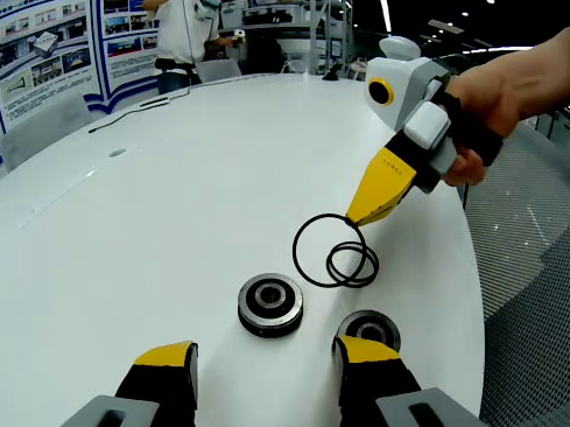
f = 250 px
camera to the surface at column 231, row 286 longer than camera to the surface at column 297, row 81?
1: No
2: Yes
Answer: 1
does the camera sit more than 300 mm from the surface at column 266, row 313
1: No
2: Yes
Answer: 1
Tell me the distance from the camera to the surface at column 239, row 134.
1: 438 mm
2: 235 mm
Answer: 1
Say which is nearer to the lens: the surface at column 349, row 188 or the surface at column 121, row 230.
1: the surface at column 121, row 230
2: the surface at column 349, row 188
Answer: 1
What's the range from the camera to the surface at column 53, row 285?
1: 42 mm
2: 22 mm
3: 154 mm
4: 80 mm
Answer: 3
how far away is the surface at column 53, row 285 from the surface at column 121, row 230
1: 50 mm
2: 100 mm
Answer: 2
